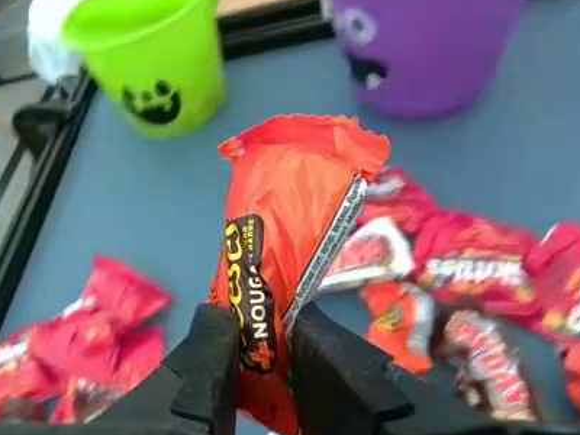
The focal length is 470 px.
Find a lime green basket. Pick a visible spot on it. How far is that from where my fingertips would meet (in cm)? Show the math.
Where the fingertips would meet: at (264, 333), depth ≈ 11.0 cm
Lime green basket: at (152, 51), depth ≈ 38.7 cm
Ahead = object depth - fingertip depth = 38.7 - 11.0 = 27.7 cm
Right of the fingertips ≈ -6.6 cm
Down from the fingertips ≈ -18.4 cm
Distance = √(ahead² + right² + down²) = √(27.7² + (-6.6)² + (-18.4)²) = 33.9 cm
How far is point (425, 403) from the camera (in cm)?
6.2
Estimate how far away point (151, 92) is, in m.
0.42
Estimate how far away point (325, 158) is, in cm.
9.8
